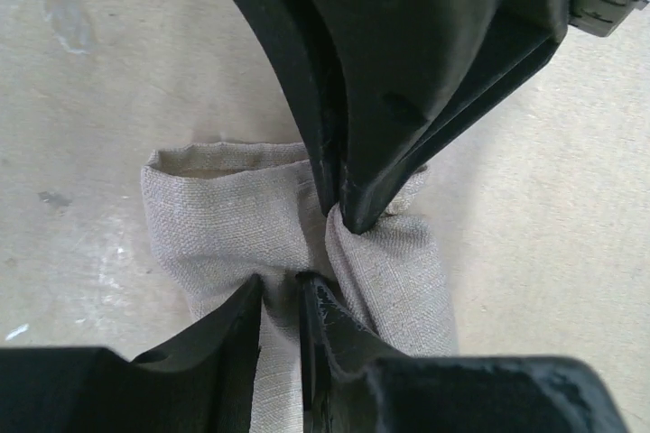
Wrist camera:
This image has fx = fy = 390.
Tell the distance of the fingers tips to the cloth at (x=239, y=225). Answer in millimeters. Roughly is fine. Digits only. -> 32
